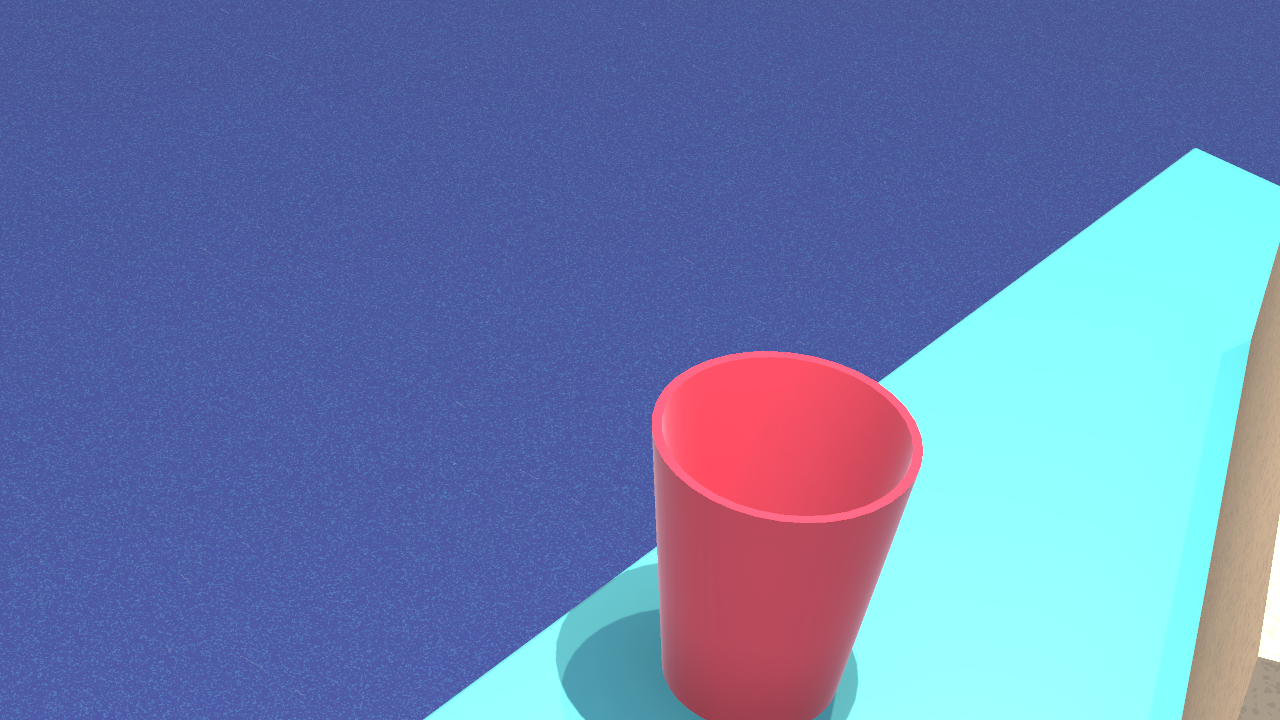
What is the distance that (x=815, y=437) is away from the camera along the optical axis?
78.6cm

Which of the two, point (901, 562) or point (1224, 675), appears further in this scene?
point (901, 562)

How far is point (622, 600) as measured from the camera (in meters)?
0.82

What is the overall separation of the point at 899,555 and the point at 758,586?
5.16 inches

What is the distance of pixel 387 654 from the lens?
2.12 metres

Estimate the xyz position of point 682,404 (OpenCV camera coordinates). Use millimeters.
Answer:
(13, 13, 764)

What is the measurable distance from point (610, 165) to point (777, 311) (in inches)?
11.99

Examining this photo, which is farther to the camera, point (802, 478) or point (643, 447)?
point (643, 447)

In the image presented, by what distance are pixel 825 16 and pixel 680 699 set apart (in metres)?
2.35

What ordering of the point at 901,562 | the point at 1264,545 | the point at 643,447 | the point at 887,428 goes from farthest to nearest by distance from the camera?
the point at 643,447 → the point at 901,562 → the point at 887,428 → the point at 1264,545

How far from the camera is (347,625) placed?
2.14 metres

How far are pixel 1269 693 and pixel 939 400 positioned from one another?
35.2 centimetres

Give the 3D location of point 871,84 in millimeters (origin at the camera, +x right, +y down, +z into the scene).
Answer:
(270, -322, 2948)

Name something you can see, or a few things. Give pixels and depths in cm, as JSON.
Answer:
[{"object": "cup", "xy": [763, 573], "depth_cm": 72.9}]

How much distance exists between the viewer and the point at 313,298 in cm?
251.3

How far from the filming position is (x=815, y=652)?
0.76m

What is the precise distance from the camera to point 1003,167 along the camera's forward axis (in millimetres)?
2827

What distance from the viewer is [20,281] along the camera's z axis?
8.177ft
